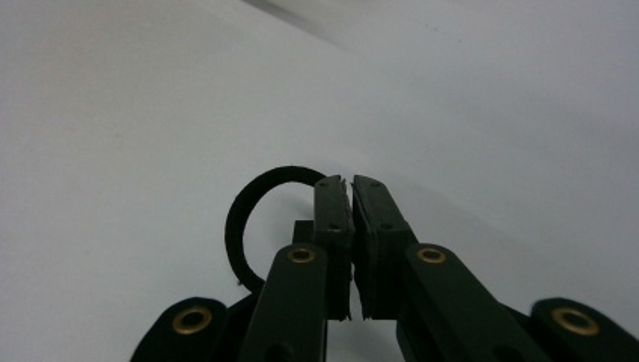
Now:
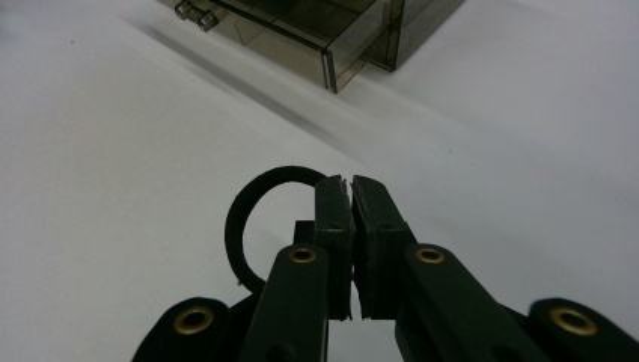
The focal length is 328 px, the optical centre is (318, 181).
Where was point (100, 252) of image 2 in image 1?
[49, 142]
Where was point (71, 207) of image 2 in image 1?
[19, 100]
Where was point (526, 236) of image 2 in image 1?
[518, 109]
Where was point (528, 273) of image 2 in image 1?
[517, 146]
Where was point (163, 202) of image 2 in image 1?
[119, 92]
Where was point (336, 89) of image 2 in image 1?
out of view
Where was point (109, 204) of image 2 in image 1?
[60, 96]
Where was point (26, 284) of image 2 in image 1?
out of view
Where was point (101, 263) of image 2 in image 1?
[50, 152]
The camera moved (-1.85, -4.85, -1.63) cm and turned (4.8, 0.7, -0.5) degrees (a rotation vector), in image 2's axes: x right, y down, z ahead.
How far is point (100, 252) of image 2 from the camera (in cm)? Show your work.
Match in image 1: (49, 142)
Lens distortion: small
Without the rotation = (49, 142) rotated by (-4.8, -0.7, 0.5) degrees = (44, 167)
Parallax in y = 167 − 252 = -85 px
Pixels from centre = 167 − 181 = -14 px
Depth = (focal length × move down − pixels from centre × move ahead) / parallax = (328 × (-4.85) − (-14) × (-1.63)) / (-85) = (-1590.8 − 22.82) / (-85) = -1613.62 / (-85) = 19.0 cm
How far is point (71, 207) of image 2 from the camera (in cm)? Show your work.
Match in image 1: (19, 100)
Lens distortion: small
Without the rotation = (19, 100) rotated by (-4.8, -0.7, 0.5) degrees = (17, 125)
Parallax in y = 125 − 207 = -82 px
Pixels from centre = 125 − 181 = -56 px
Depth = (focal length × move down − pixels from centre × move ahead) / parallax = (328 × (-4.85) − (-56) × (-1.63)) / (-82) = (-1590.8 − 91.28) / (-82) = -1682.08 / (-82) = 20.5 cm
